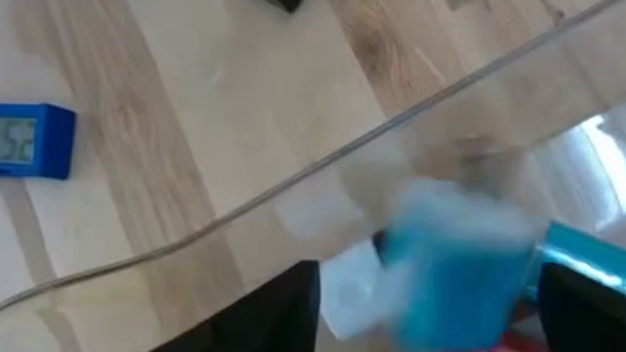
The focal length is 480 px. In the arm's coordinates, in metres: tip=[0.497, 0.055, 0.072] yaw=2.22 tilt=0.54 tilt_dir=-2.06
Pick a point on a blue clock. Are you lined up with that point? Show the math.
Blue clock: pixel (6, 140)
Going straight down, the gripper lands at: (442, 278)
Error right in the picture ≈ -0.215 m
Error up in the picture ≈ 0.062 m
Picture right, in the arm's axes = (cos(yaw), sin(yaw)) = (cos(2.22), sin(2.22)) = (-0.605, 0.797)
Picture up, in the arm's axes = (-sin(yaw), cos(yaw)) = (-0.797, -0.605)
Move = error right · picture right + error up · picture up = -0.215 · (-0.605, 0.797) + 0.062 · (-0.797, -0.605) = (0.081, -0.209) m
New position = tip + move = (0.497, 0.055) + (0.081, -0.209) = (0.578, -0.154) m
Length of the move = √(0.081² + (-0.209)²) = 0.224 m
Lined up (within 0.02 m)? 0.224 ≥ 0.02, so no
